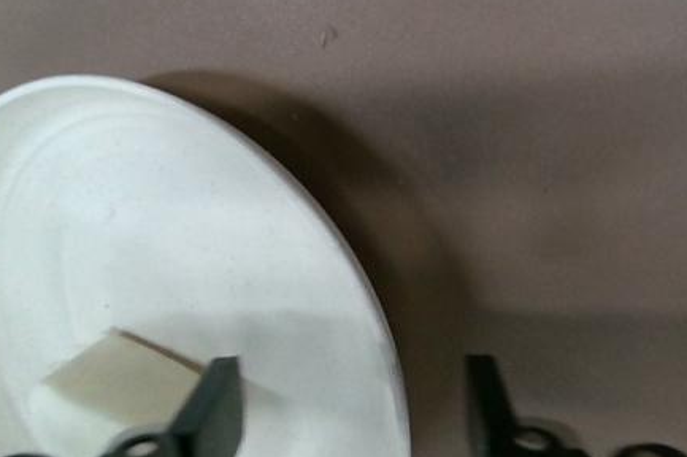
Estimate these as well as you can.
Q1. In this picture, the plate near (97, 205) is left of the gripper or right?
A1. left

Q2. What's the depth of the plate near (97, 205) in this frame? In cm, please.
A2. 21.9

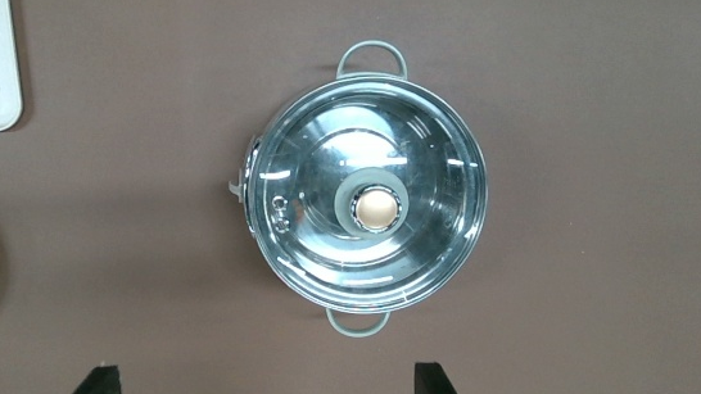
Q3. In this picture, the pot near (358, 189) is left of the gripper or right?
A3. right

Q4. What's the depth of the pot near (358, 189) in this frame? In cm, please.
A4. 46.3

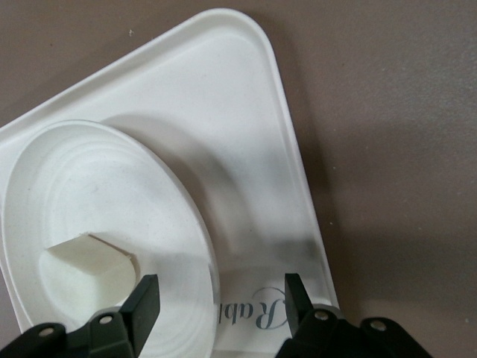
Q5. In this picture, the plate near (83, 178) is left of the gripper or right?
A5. left

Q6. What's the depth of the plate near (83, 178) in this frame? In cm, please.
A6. 21.8

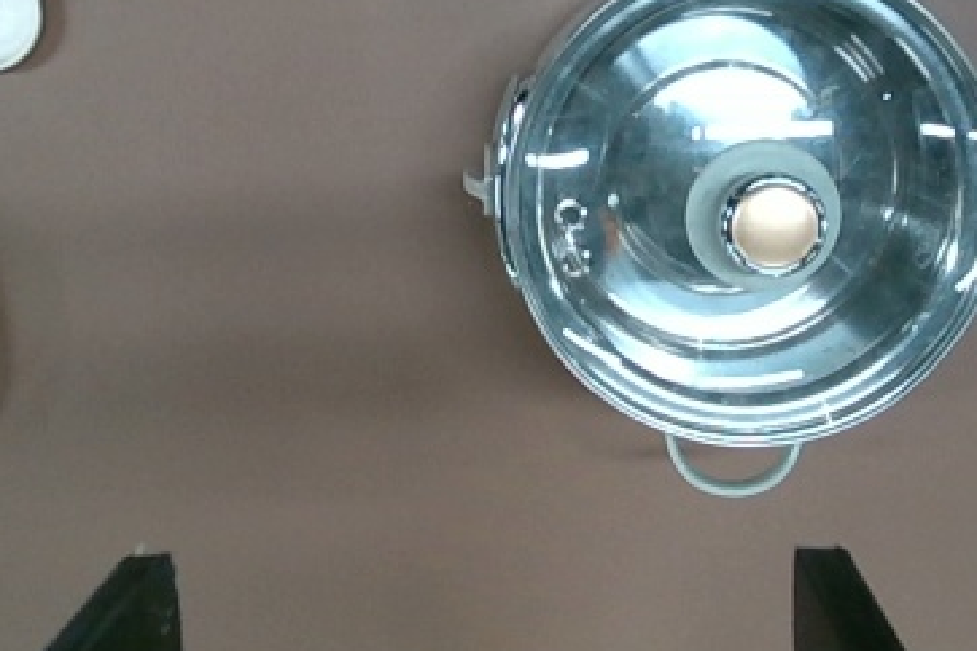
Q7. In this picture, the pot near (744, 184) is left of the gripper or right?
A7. right

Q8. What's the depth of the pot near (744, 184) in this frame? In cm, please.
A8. 46.2

